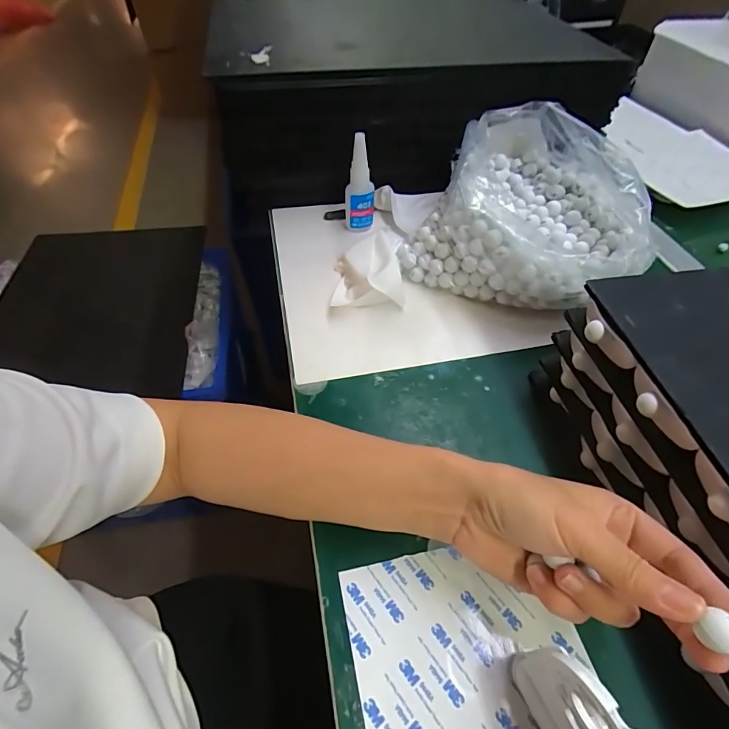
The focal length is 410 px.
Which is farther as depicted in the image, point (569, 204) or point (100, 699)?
point (569, 204)

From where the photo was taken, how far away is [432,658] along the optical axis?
245 mm

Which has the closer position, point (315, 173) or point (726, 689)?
point (726, 689)

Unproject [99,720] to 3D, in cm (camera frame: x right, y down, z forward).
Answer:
(-14.3, 19.2, 22.3)

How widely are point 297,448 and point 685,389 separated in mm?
232

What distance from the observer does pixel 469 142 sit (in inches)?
18.41

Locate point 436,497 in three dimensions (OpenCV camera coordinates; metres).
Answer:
(0.042, 0.077, 0.239)

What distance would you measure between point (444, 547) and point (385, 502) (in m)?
0.072

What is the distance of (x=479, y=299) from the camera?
0.434 m

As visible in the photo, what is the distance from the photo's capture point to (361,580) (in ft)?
0.883

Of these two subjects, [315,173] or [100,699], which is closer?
[100,699]

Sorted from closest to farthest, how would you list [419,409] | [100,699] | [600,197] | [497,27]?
[100,699] < [419,409] < [600,197] < [497,27]

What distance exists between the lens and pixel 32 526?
0.225 m

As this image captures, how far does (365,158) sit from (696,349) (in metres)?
0.365

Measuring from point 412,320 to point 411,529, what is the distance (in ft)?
0.747

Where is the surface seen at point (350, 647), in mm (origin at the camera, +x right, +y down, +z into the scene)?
(-8, 169, 246)

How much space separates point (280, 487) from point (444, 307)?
0.860ft

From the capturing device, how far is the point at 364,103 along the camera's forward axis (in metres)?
0.476

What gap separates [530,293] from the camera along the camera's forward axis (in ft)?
1.272

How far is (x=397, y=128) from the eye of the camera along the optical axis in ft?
1.666

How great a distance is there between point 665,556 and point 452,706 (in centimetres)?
14.1

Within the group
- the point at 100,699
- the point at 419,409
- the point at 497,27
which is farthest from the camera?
the point at 497,27

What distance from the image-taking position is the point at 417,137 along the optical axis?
20.33 inches
